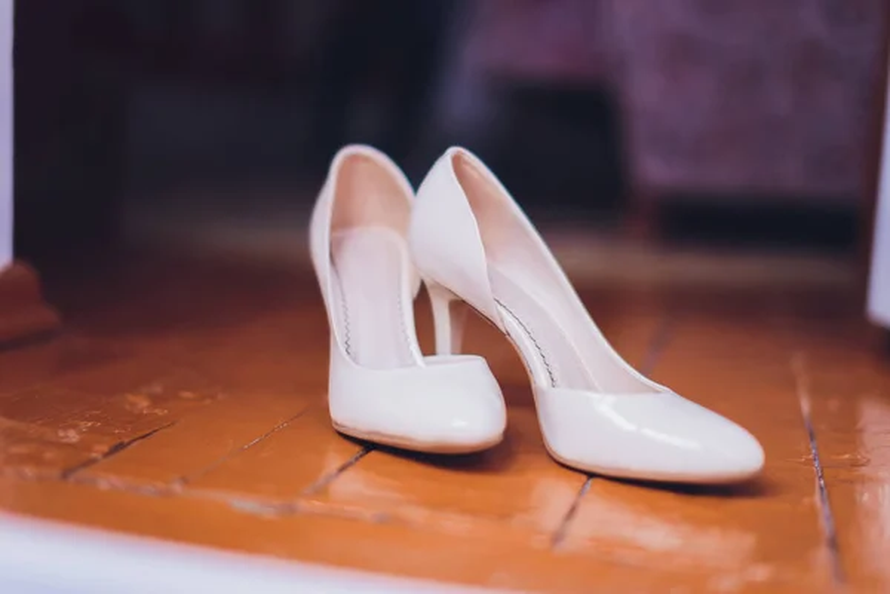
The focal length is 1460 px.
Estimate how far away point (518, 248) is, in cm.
77.4
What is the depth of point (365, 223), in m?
0.848
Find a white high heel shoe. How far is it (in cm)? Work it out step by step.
Location: (558, 339)
Edge pixels: (419, 190), (697, 481)
Apparent span = sqrt((697 - 419)**2 + (481 - 190)**2) = 402 px
Physical span ~ 20.0 cm
Distance from the camera = focal length * physical span / apparent span = 1460 * 20.0 / 402 = 72.6 cm
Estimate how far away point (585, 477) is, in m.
0.678
